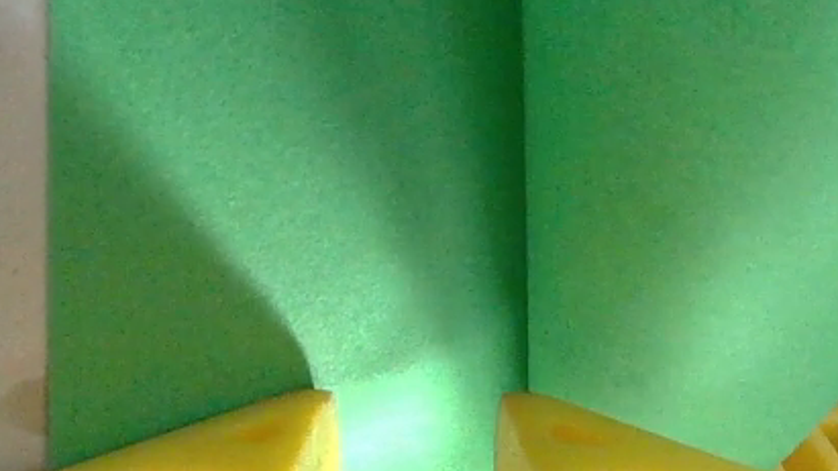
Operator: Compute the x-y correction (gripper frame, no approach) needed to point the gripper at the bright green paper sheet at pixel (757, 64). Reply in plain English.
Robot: Shift 0.032m to the right and 0.045m up.
